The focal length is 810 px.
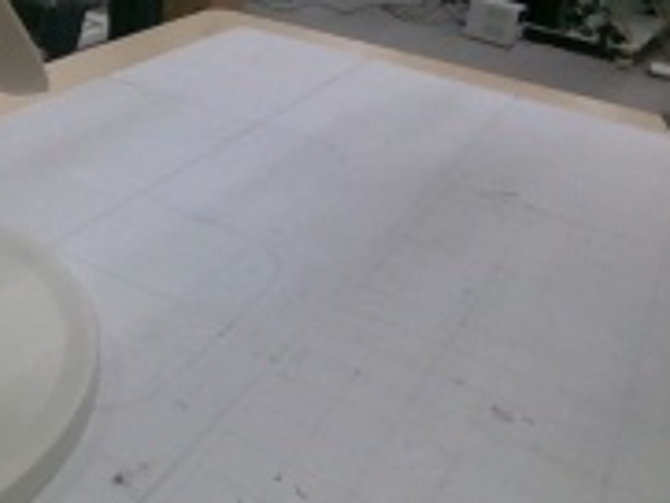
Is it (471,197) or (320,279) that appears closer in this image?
(320,279)

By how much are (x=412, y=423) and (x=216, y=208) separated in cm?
18.4

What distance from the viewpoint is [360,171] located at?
52.0cm

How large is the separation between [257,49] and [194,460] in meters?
0.53

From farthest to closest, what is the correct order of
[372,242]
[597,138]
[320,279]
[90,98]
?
[597,138], [90,98], [372,242], [320,279]

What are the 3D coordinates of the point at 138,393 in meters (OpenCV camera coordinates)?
(-0.076, 0.055, 0.302)

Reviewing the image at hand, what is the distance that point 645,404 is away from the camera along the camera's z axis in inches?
13.88

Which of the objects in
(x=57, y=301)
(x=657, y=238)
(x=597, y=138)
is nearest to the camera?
(x=57, y=301)

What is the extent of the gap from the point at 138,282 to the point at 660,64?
335.0 cm

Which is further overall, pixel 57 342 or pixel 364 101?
pixel 364 101

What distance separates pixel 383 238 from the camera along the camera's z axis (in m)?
0.45

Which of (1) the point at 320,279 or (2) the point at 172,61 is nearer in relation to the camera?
(1) the point at 320,279

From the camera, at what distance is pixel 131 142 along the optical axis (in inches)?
20.02

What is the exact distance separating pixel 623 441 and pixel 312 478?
12.8 centimetres

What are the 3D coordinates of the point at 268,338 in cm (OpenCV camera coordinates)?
(-3.0, 3.7, 34.8)

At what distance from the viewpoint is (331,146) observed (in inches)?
21.87

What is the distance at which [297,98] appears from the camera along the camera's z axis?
0.63 m

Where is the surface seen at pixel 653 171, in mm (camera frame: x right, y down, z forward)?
(220, -56, 600)

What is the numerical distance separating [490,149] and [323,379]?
0.31m

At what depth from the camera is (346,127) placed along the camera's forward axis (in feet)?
1.93

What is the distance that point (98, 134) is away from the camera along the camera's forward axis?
0.51 m

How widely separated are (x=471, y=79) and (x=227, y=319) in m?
0.47

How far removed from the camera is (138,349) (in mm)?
324
